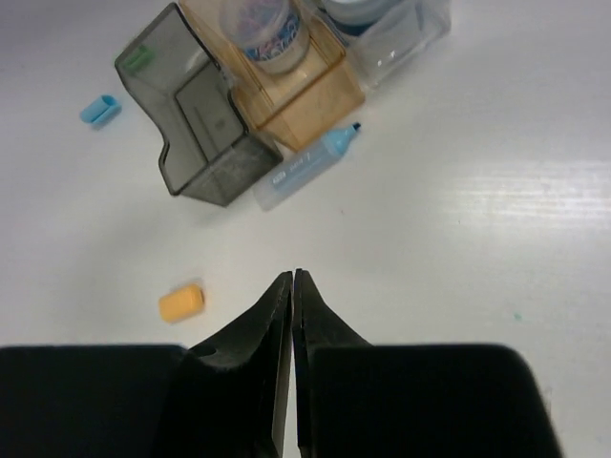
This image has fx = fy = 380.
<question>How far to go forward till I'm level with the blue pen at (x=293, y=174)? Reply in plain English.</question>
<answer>The gripper's remaining advance to be level with the blue pen at (x=293, y=174) is 5.9 in.</answer>
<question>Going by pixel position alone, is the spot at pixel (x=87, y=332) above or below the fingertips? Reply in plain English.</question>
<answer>The spot at pixel (x=87, y=332) appears below the fingertips in the shot.</answer>
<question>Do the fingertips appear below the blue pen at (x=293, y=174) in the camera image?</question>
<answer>Yes.</answer>
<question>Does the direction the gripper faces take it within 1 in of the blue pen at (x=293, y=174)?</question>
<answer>no</answer>
